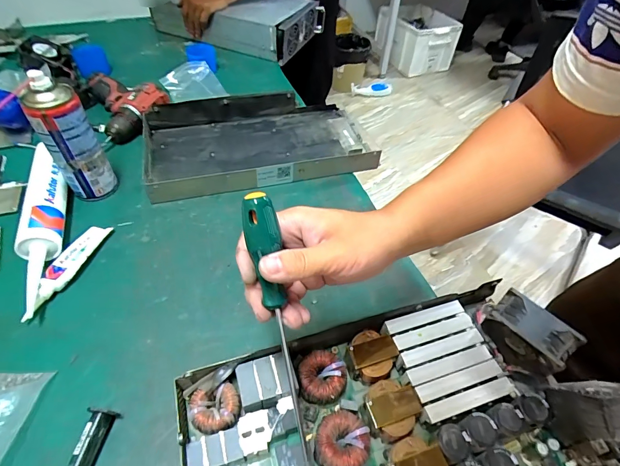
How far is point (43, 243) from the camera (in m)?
0.459
